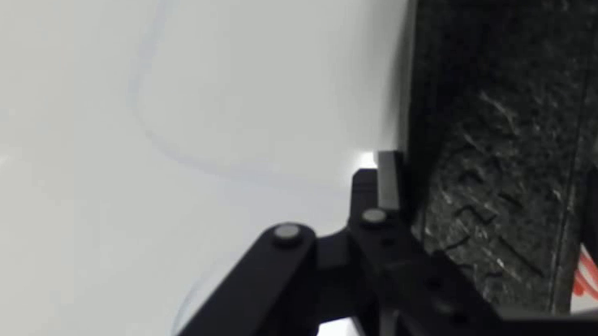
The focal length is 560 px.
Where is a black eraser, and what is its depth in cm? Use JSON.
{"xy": [511, 67], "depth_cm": 14.1}
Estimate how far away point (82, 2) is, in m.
0.172
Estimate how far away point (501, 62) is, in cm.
14.1
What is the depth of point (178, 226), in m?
0.195
